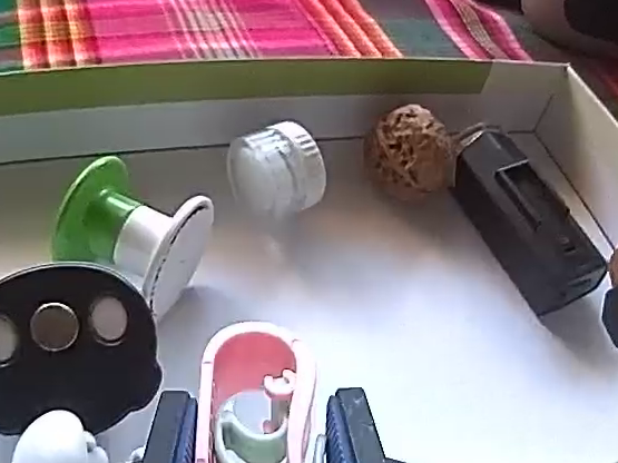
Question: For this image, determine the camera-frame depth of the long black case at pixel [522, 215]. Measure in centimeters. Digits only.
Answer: 20.4

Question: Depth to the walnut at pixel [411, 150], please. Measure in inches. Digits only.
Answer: 8.2

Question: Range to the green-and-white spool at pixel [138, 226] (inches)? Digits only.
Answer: 6.5

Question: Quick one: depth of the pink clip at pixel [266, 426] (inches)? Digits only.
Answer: 4.7

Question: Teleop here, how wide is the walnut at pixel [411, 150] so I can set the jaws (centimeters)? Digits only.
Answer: 3.1

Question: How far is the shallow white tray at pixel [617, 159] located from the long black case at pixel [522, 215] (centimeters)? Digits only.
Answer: 5.2

